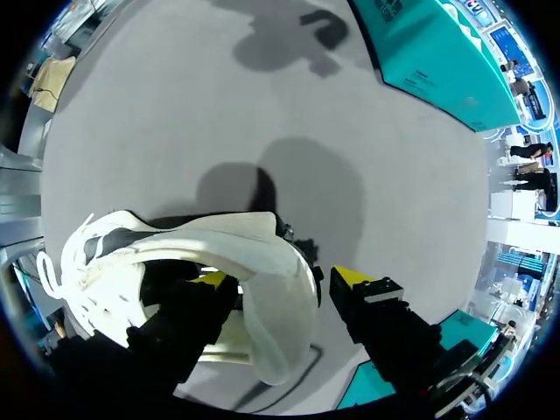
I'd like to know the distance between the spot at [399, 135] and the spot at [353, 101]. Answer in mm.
69 millimetres
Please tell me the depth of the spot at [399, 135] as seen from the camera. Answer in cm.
18.1 centimetres
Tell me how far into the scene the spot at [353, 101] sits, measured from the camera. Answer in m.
0.172 metres
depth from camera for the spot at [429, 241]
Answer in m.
0.192 metres
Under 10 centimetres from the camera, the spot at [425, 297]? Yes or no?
no
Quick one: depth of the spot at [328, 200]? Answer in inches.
6.7 inches
